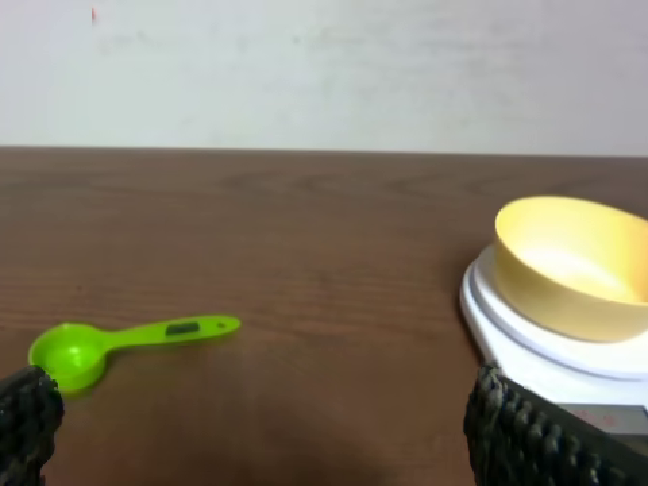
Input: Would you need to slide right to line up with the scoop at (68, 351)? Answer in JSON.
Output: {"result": false}
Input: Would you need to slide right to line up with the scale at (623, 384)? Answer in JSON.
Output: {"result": true}
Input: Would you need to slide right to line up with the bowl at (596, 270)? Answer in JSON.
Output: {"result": true}
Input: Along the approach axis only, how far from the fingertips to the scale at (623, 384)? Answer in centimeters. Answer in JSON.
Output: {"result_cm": 12.9}
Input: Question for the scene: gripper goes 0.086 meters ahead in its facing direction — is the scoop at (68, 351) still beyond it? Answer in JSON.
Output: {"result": true}
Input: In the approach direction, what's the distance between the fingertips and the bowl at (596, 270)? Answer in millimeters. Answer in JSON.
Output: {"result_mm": 210}
